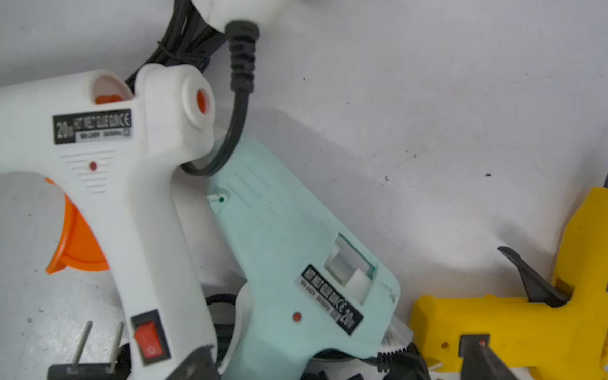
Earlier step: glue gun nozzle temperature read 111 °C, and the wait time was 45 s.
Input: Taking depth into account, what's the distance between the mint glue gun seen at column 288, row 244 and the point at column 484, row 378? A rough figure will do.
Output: 8 centimetres.
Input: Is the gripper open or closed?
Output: The gripper looks open, with its dark tips apart at the bottom edge.
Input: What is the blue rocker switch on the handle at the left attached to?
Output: The switch is red, on a white glue gun.
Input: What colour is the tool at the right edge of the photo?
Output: Yellow
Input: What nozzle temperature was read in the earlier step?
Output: The nozzle temperature read 111 °C.
